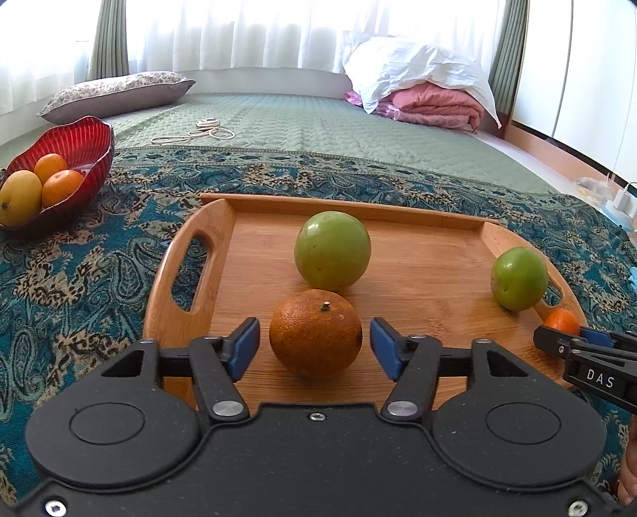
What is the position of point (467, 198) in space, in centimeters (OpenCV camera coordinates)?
(25.8, -9.0, 45.7)

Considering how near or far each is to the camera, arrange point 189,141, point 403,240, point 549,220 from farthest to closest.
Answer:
point 189,141
point 549,220
point 403,240

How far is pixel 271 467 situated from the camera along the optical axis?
0.044 meters

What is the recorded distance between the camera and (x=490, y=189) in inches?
21.53

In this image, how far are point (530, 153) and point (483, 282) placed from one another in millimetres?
1435

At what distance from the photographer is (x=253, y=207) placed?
31.3 centimetres

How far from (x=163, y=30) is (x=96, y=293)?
163.6cm

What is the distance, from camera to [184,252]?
0.206 metres

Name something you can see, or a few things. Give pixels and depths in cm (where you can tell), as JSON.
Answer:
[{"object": "red glass bowl", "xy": [86, 146]}, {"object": "cord", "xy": [199, 131]}, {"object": "smaller green fruit", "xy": [518, 278], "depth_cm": 21.1}, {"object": "dull orange", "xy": [315, 338], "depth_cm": 14.6}, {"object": "wooden tray", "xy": [417, 278], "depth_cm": 25.9}, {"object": "large green fruit", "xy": [332, 250], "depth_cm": 20.4}]

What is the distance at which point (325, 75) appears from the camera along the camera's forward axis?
1.380 m

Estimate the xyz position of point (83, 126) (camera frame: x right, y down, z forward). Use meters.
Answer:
(-0.370, -0.198, 0.330)

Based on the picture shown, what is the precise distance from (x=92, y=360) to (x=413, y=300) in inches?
9.77

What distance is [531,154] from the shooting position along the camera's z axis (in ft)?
3.899

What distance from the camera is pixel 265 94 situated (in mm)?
1374

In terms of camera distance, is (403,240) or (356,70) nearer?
(403,240)

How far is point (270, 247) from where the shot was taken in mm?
270

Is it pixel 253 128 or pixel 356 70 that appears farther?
pixel 356 70

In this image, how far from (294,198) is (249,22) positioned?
142.0 cm
